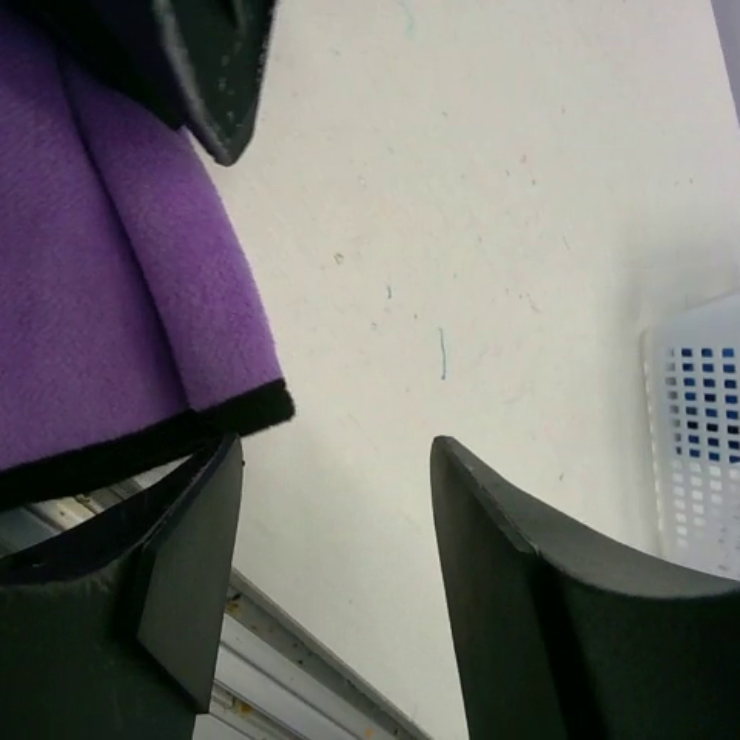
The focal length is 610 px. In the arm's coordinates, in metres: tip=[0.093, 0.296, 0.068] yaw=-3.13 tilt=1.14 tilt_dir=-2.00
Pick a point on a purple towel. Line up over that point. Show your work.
Purple towel: at (53, 322)
Spot straight below the gripper: (203, 447)
Gap right in the image ≈ -0.055 m
Gap up in the image ≈ 0.032 m
Image right, in the arm's axes = (cos(yaw), sin(yaw)) = (cos(-3.13), sin(-3.13)) = (-1.000, -0.012)
Image up, in the arm's axes = (-sin(yaw), cos(yaw)) = (0.012, -1.000)
Move = gap right · image right + gap up · image up = -0.055 · (-1.000, -0.012) + 0.032 · (0.012, -1.000) = (0.055, -0.031) m
New position = tip + move = (0.093, 0.296) + (0.055, -0.031) = (0.148, 0.265) m
Length of the move = √(0.055² + (-0.031)²) = 0.063 m
Already lined up (within 0.02 m)? 0.063 ≥ 0.02, so no
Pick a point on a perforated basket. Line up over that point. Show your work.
Perforated basket: at (734, 400)
Spot straight below the gripper: (203, 447)
Gap right in the image ≈ 0.355 m
Gap up in the image ≈ 0.025 m
Image right, in the arm's axes = (cos(yaw), sin(yaw)) = (cos(-3.13), sin(-3.13)) = (-1.000, -0.012)
Image up, in the arm's axes = (-sin(yaw), cos(yaw)) = (0.012, -1.000)
Move = gap right · image right + gap up · image up = 0.355 · (-1.000, -0.012) + 0.025 · (0.012, -1.000) = (-0.355, -0.029) m
New position = tip + move = (0.093, 0.296) + (-0.355, -0.029) = (-0.262, 0.267) m
Length of the move = √((-0.355)² + (-0.029)²) = 0.356 m
Already lined up (within 0.02 m)? 0.356 ≥ 0.02, so no
